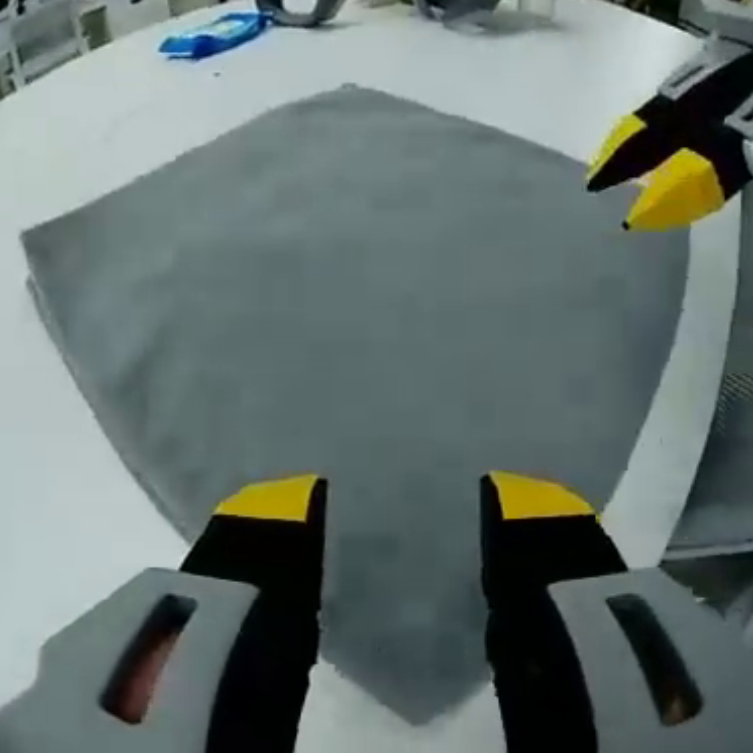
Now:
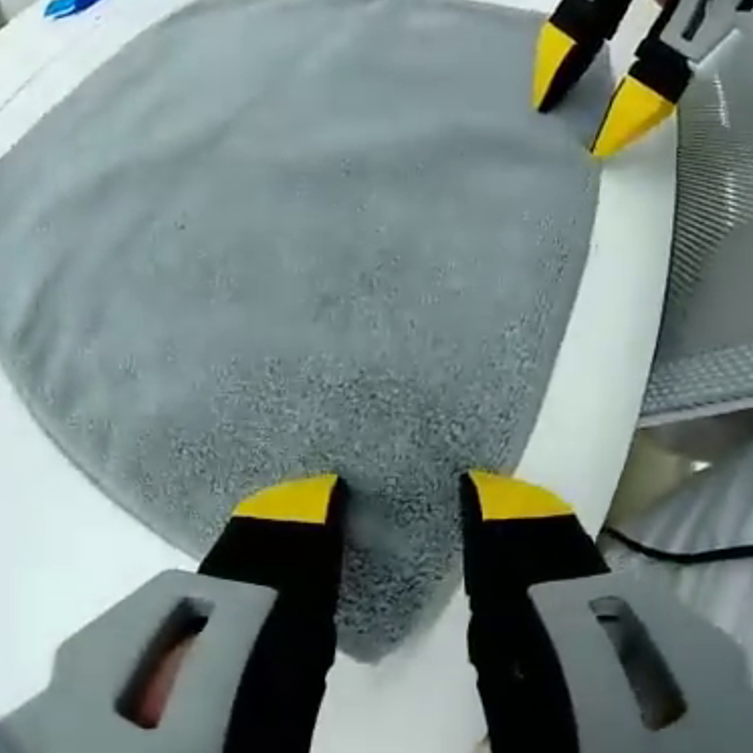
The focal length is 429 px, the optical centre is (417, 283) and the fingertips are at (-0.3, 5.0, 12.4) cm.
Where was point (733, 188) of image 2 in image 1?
out of view
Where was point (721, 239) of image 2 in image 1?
out of view
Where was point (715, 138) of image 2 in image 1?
out of view
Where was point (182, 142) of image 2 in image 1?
[293, 227]
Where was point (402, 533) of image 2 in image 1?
[452, 607]
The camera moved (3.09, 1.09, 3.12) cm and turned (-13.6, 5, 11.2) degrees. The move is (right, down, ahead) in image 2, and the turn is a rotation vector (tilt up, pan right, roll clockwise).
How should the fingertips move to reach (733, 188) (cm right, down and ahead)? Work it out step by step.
Same point in image 1: out of view, so can't triangulate
Depth by eye ≈ 16.2 cm
Right of the camera ≈ 15.3 cm
Down from the camera ≈ -4.6 cm
From the fingertips = (right, down, depth) - fingertips = (15.3, -4.6, 16.2) - (-0.3, 5.0, 12.4) = (15.6, -9.6, 3.8) cm
Between the fingers? no
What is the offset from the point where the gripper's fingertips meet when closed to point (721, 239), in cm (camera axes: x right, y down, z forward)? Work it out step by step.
Same point in image 1: out of view, so can't triangulate
Depth by eye ≈ 15.4 cm
Right of the camera ≈ 13.5 cm
Down from the camera ≈ -2.0 cm
From the fingertips = (right, down, depth) - fingertips = (13.5, -2.0, 15.4) - (-0.3, 5.0, 12.4) = (13.8, -7.0, 3.0) cm
Between the fingers? no
